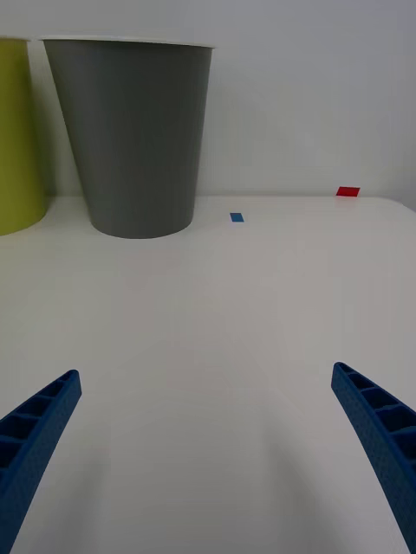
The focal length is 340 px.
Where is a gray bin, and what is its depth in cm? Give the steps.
Location: (130, 139)
Opposite edges: (118, 236), (127, 41)
Size in the image = √((127 − 118)² + (236 − 41)²) = 195 px
True size ≈ 22.8 cm
Depth = focal length × true size ÷ size in the image = 340 × 22.8 ÷ 195 = 39.8 cm
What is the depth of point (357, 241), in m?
0.490
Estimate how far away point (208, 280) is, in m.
0.386
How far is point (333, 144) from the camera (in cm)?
61.0
